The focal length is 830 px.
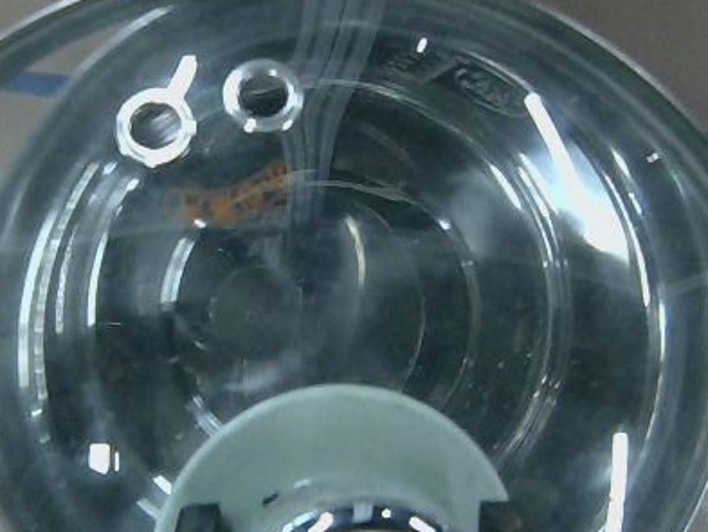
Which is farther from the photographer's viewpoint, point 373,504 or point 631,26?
point 631,26

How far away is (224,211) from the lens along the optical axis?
280 mm

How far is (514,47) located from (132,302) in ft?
0.482

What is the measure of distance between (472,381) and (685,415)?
69 mm

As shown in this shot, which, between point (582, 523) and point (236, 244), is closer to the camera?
point (582, 523)

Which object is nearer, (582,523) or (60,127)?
(60,127)

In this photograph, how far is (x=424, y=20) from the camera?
242mm

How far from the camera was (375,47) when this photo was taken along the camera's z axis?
0.822ft

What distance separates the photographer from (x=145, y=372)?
28.7cm

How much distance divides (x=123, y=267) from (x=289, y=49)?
90mm

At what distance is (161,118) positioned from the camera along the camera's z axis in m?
0.250

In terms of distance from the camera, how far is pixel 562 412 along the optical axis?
0.940ft

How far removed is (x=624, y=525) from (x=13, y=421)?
0.189 metres

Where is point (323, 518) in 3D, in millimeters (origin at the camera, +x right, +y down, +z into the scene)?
(-5, 44, 146)

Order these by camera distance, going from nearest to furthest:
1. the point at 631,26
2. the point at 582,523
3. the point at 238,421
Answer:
the point at 238,421 < the point at 582,523 < the point at 631,26

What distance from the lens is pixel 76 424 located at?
265 mm

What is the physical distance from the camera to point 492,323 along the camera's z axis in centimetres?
29.4

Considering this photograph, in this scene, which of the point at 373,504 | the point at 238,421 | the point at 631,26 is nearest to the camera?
the point at 373,504

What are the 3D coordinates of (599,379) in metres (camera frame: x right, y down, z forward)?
(0.079, 0.037, 0.280)

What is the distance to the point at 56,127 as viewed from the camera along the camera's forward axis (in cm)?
23.7

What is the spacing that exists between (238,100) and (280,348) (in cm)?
9.5

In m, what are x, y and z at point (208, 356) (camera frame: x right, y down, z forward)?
(-0.053, 0.033, 0.298)

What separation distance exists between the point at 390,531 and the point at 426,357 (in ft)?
0.520
